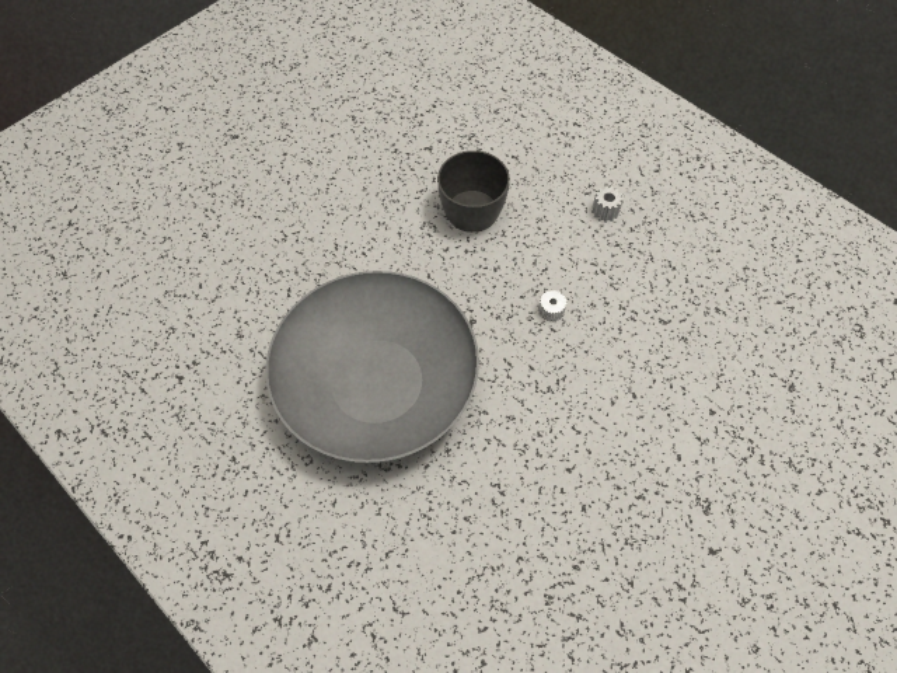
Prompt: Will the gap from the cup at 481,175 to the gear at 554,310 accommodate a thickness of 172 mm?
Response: no

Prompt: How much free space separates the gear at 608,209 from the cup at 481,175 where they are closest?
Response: 90 mm

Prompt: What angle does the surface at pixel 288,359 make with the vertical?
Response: 47 degrees

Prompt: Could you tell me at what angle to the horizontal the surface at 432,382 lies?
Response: 27 degrees

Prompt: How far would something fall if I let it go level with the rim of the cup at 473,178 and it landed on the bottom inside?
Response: 51 mm

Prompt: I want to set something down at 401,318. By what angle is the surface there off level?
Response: 31 degrees

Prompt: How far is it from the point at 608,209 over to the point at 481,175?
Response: 135 mm

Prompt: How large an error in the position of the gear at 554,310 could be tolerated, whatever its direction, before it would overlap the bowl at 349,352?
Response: 82 mm

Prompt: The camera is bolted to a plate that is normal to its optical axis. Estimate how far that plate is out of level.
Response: 28 degrees

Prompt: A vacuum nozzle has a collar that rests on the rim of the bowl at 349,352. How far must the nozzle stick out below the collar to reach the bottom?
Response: 42 mm

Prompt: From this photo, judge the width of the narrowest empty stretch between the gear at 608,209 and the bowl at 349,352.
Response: 196 mm

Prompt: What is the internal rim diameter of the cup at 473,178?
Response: 67 mm

